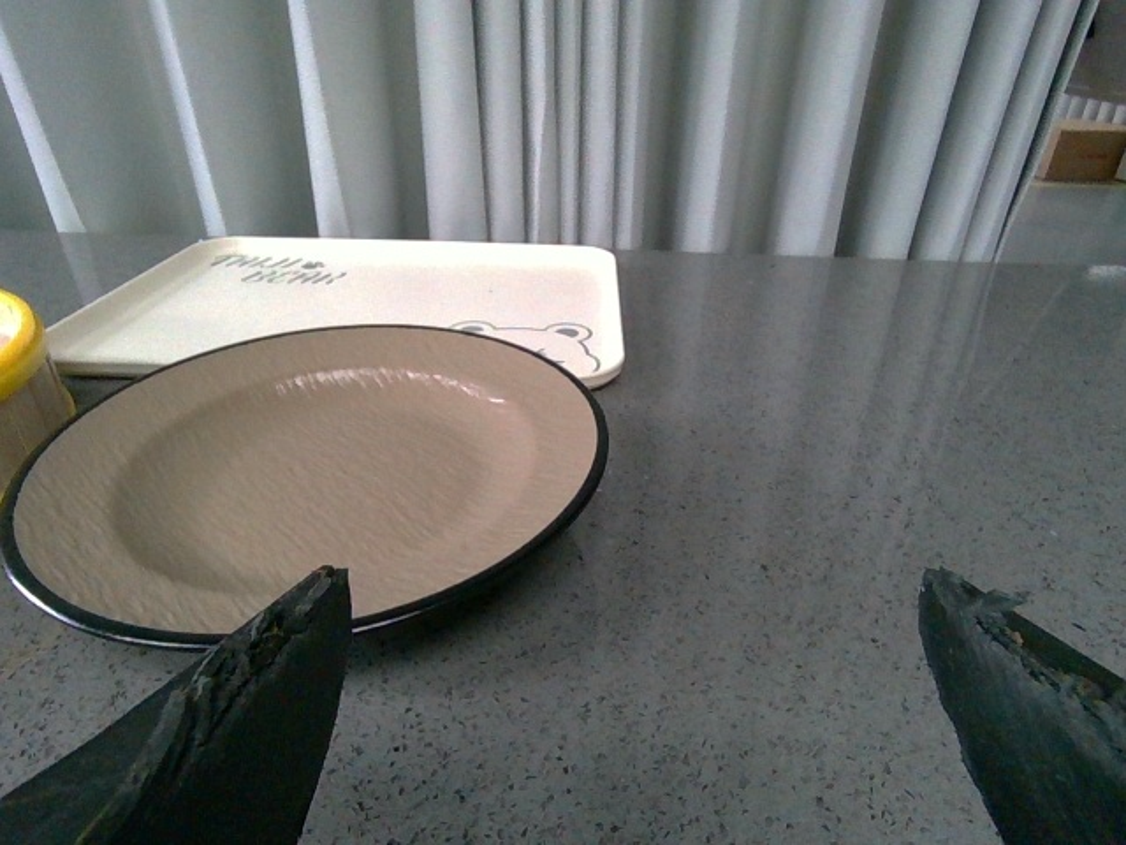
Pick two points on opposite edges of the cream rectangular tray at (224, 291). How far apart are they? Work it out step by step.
Actual size ≈ 39.2 cm
Edge pixels: (89, 304), (620, 316)
Apparent size = √((620 − 89)² + (316 − 304)²) = 531 px
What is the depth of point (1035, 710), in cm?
7.8
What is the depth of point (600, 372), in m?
0.44
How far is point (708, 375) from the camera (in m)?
0.46
